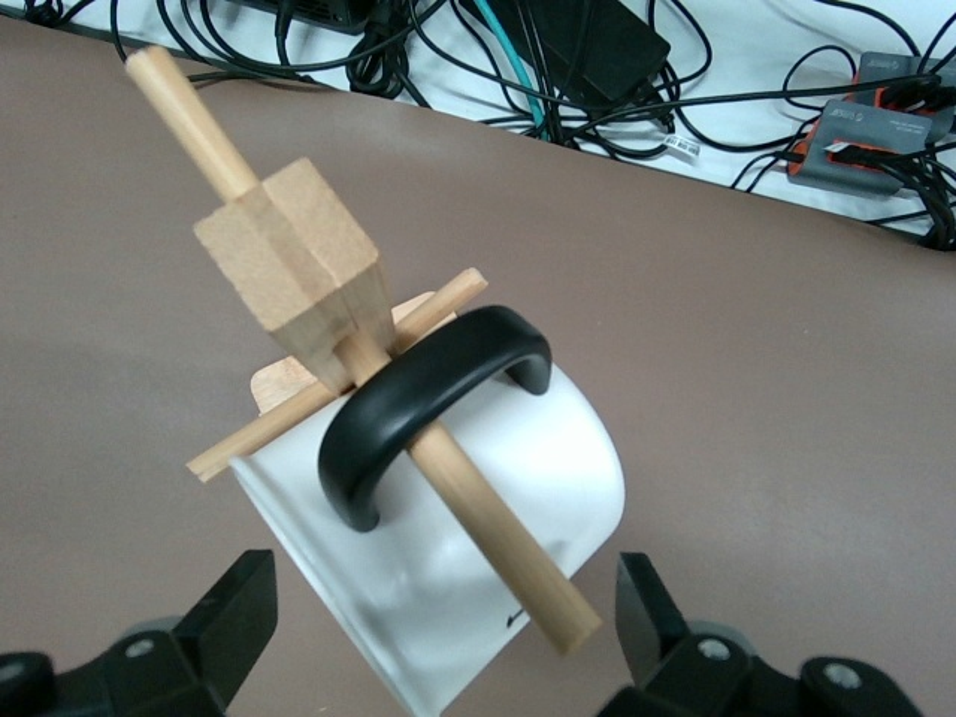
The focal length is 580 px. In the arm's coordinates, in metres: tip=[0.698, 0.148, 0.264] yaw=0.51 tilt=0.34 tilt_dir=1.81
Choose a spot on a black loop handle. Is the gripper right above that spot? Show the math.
Black loop handle: at (489, 339)
Going straight down, the gripper lands at: (446, 583)
Gap right in the picture ≈ 0.007 m
Gap up in the picture ≈ 0.055 m
Picture right, in the arm's axes = (cos(yaw), sin(yaw)) = (cos(0.51), sin(0.51)) = (0.873, 0.488)
Picture up, in the arm's axes = (-sin(yaw), cos(yaw)) = (-0.488, 0.873)
Move = gap right × picture right + gap up × picture up = 0.007 × (0.873, 0.488) + 0.055 × (-0.488, 0.873) = (-0.021, 0.051) m
Target = tip + move = (0.698, 0.148) + (-0.021, 0.051) = (0.677, 0.199) m
Distance to move = √((-0.021)² + 0.051²) = 0.055 m
Lined up (within 0.02 m)? 0.055 ≥ 0.02, so no
